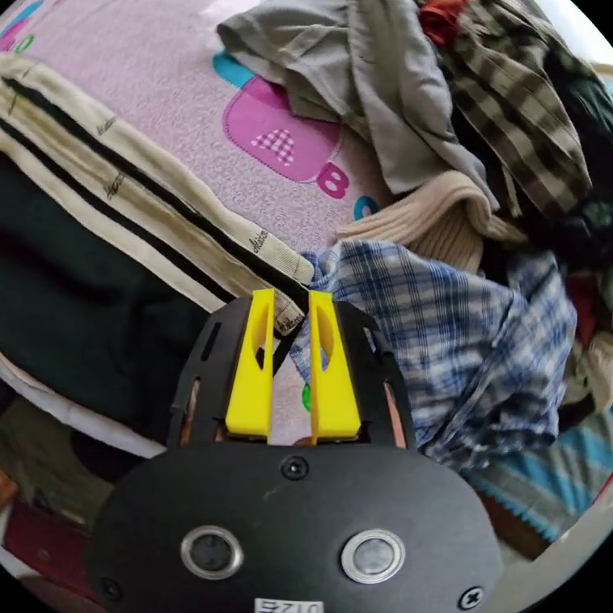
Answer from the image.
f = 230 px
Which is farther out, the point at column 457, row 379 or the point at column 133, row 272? point at column 457, row 379
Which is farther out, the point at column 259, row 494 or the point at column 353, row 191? point at column 353, row 191
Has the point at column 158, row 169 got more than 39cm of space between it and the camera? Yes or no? no
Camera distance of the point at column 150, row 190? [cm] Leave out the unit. 16.8
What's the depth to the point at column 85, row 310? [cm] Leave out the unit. 16.7
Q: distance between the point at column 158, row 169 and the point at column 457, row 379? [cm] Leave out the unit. 43.6
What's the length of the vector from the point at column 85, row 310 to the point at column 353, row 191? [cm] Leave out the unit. 35.1
